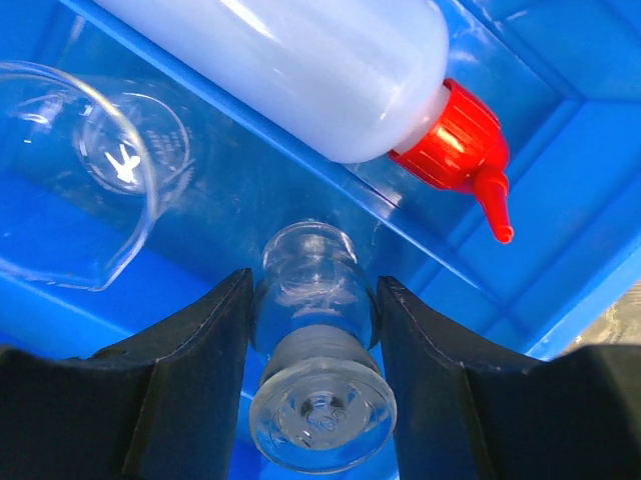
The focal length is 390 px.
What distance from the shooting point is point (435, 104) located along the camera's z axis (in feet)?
0.407

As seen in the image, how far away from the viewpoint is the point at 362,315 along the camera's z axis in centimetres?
12.5

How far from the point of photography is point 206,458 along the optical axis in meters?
0.089

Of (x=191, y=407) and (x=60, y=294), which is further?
(x=60, y=294)

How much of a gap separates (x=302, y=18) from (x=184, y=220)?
10.8 cm

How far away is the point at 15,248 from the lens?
0.431 ft

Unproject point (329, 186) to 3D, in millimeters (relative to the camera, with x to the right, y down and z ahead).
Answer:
(3, -24, 177)

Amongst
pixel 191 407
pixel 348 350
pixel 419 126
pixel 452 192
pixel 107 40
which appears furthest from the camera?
pixel 452 192

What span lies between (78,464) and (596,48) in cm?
16.1

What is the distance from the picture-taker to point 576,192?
134 millimetres

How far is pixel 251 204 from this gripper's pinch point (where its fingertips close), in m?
0.053

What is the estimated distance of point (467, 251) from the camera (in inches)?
6.67

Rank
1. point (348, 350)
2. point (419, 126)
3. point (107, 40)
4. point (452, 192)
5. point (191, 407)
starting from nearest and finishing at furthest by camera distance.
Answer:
point (191, 407) → point (348, 350) → point (419, 126) → point (107, 40) → point (452, 192)

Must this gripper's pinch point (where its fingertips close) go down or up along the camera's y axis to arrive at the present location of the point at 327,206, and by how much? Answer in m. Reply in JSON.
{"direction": "up", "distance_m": 0.033}

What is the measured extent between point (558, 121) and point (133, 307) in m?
0.185

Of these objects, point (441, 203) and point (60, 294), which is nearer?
point (60, 294)

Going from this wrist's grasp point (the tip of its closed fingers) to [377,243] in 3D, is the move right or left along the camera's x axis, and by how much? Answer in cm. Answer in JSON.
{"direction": "right", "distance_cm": 2.9}

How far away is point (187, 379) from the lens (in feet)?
0.250

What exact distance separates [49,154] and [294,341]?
0.140m

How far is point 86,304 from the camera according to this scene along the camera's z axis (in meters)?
0.131

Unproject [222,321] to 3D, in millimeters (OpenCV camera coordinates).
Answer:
(-26, 21, 102)

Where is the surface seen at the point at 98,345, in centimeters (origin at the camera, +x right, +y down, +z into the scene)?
(-11.5, 5.4, 20.0)

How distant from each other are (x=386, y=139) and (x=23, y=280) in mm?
124

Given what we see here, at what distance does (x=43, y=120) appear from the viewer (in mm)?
160

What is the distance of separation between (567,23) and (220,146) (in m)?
0.131

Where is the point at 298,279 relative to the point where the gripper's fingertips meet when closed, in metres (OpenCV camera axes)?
(-0.005, -0.005, -0.020)

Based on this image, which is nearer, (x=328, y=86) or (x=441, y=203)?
(x=328, y=86)
